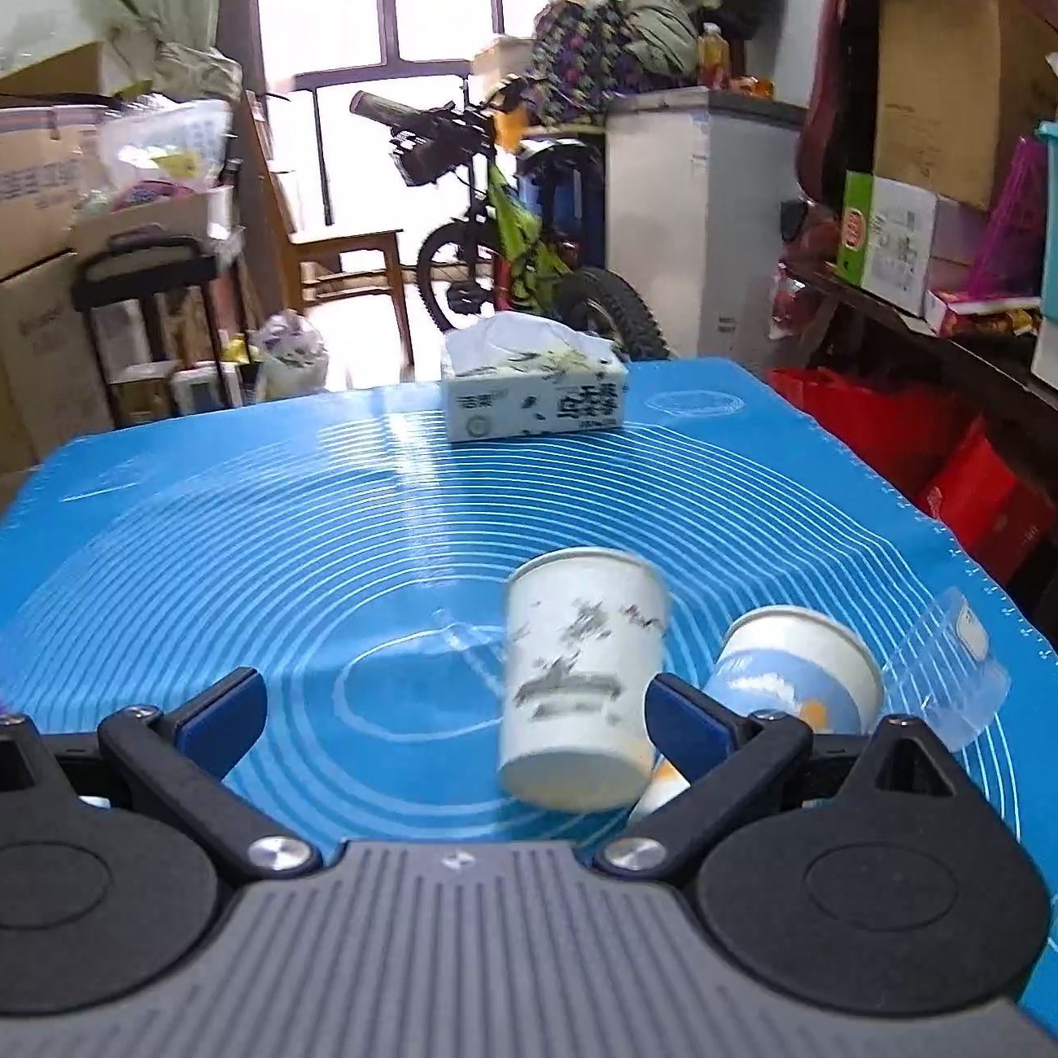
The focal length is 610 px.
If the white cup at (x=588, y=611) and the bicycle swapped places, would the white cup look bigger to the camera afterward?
no

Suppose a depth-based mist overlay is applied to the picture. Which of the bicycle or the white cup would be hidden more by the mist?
the bicycle

